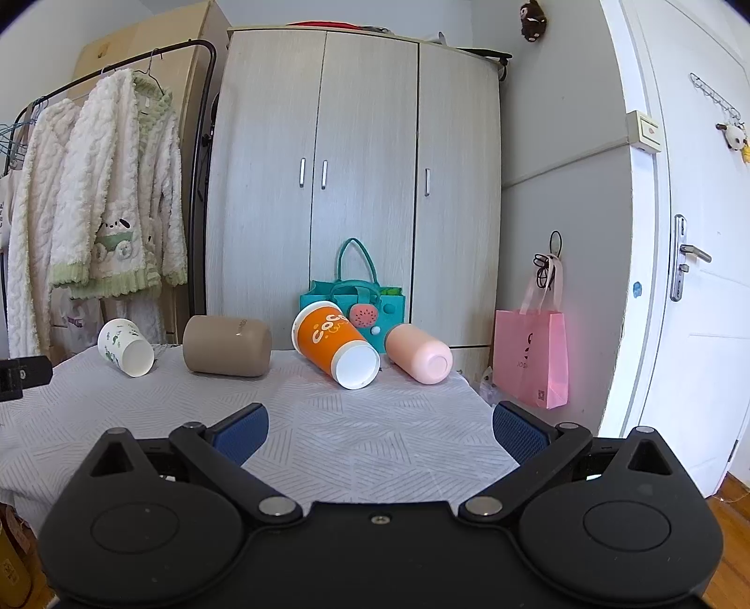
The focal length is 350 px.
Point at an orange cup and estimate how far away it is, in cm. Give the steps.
Position in the image: (324, 335)
Edge pixels: (315, 364), (355, 328)
Apparent size = sqrt((355 - 315)**2 + (364 - 328)**2) = 54 px
Actual size ~ 6.9 cm
Distance = focal length * actual size / apparent size = 350 * 6.9 / 54 = 44.7 cm
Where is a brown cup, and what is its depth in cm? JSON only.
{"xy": [217, 345], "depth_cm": 39.7}
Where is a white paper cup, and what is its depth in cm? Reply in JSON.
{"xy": [121, 343], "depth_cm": 36.4}
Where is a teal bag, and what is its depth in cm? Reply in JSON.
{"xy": [384, 303], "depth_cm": 97.9}
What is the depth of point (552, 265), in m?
0.911
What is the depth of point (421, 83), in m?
1.057
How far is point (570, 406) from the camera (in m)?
0.842
